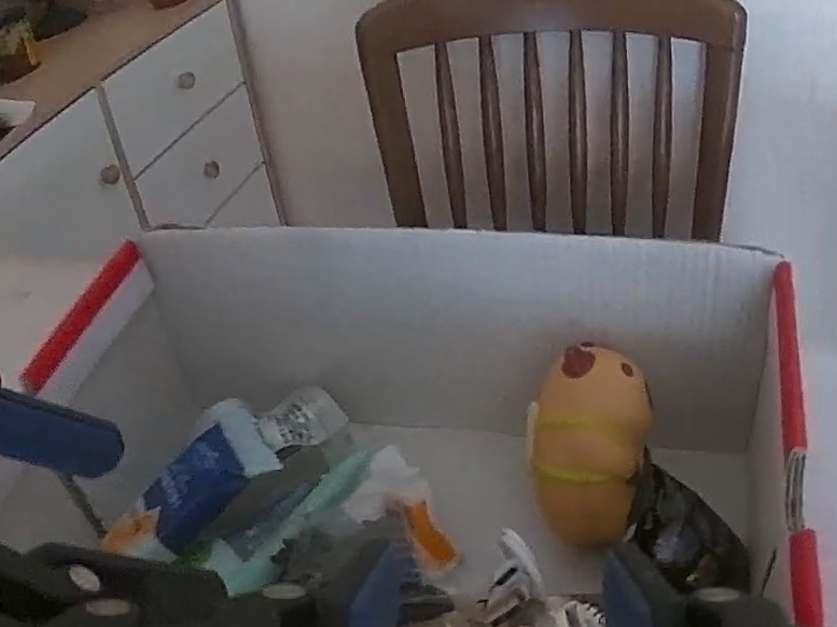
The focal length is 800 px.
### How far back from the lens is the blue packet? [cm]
28.0 cm.

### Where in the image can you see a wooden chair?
[558, 1]

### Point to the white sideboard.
[124, 142]

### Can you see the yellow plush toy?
Yes.

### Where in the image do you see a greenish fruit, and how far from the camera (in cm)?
There isn't a greenish fruit in this view.

